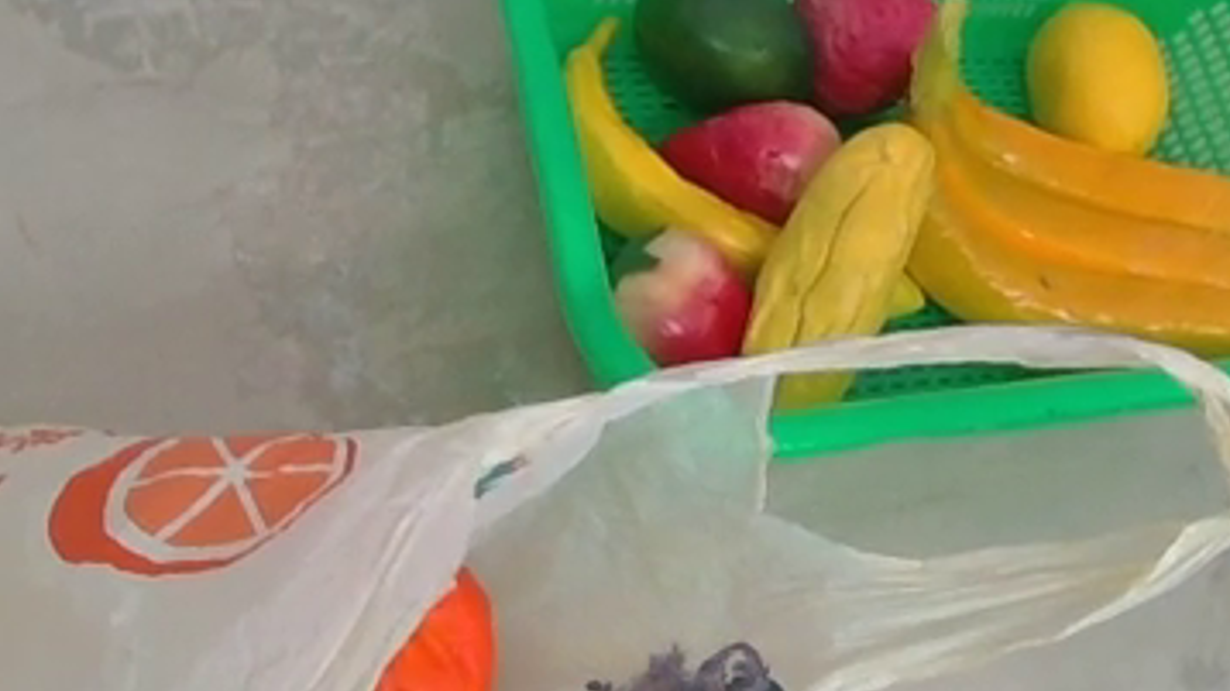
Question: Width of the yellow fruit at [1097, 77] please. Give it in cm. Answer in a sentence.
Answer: A gripper closing on the yellow fruit at [1097, 77] needs an opening of about 6.4 cm.

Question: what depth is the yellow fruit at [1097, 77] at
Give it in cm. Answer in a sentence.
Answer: The yellow fruit at [1097, 77] lies at roughly 62.2 cm from the camera.

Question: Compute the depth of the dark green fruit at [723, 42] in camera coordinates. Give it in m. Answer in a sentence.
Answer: From the lens, the dark green fruit at [723, 42] is about 0.549 m away.

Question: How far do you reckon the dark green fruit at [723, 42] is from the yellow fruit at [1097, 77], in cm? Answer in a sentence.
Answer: The direct distance between the dark green fruit at [723, 42] and the yellow fruit at [1097, 77] works out to 19.1 cm.

